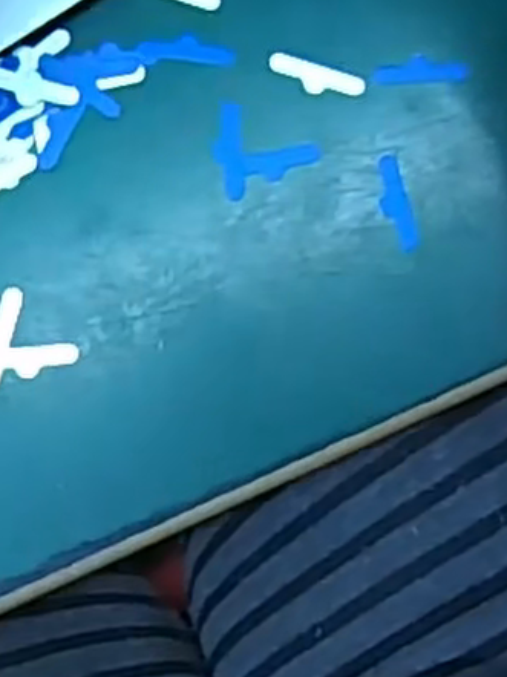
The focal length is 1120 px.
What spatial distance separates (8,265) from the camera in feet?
0.974

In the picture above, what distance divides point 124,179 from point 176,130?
1.9cm

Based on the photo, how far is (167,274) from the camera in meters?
0.301

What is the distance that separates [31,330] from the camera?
11.71 inches

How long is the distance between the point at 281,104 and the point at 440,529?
0.187 m

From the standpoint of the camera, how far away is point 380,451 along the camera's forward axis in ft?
1.404

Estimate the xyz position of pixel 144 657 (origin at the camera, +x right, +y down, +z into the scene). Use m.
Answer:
(-0.045, 0.131, 0.475)

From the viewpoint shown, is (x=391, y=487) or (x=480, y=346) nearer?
(x=480, y=346)

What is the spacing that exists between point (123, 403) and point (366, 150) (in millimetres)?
95

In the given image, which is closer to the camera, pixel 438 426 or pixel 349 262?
pixel 349 262

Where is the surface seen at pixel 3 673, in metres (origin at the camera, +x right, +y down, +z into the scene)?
(-0.096, 0.128, 0.442)

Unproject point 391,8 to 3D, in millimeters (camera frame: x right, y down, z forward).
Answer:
(39, -92, 306)

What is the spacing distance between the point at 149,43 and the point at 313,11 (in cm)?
4.6

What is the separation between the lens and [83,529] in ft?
0.973

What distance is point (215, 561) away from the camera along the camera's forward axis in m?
0.474

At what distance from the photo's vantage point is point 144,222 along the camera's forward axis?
30.0 cm

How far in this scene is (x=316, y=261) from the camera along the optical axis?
30.2cm

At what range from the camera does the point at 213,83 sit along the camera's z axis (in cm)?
30.0

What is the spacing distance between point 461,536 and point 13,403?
191mm

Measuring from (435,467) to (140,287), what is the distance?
16.8cm

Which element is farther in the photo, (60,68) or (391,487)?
(391,487)
